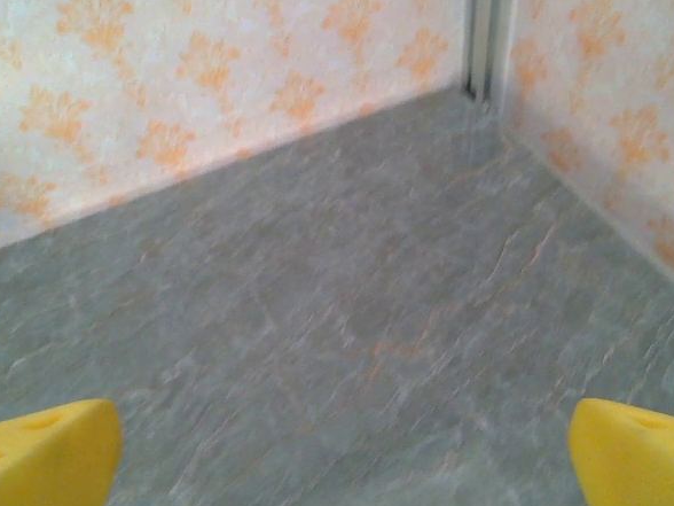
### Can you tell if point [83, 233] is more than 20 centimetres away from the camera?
Yep

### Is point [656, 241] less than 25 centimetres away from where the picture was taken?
Nope

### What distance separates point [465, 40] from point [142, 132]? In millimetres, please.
Roughly 350 millimetres

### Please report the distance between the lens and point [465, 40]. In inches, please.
Roughly 18.9 inches

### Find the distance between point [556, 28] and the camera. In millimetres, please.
Roughly 391 millimetres

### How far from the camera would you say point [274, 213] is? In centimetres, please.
Roughly 41.2 centimetres

